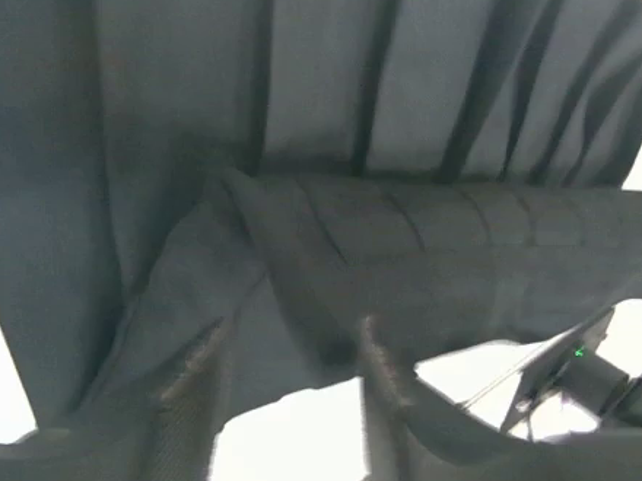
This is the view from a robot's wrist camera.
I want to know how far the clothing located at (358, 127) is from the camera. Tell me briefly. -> It's roughly 253 millimetres from the lens.
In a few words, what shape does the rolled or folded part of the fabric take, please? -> A long, rounded band
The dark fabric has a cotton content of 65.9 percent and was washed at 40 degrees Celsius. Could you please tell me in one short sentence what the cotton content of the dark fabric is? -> The dark fabric has a cotton content of 65.9 percent.
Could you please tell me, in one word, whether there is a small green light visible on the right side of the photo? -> Yes
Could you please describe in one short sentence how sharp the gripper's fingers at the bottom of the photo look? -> The gripper's fingers look blurry and out of focus.
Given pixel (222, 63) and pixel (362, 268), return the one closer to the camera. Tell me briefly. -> I'd say pixel (222, 63).
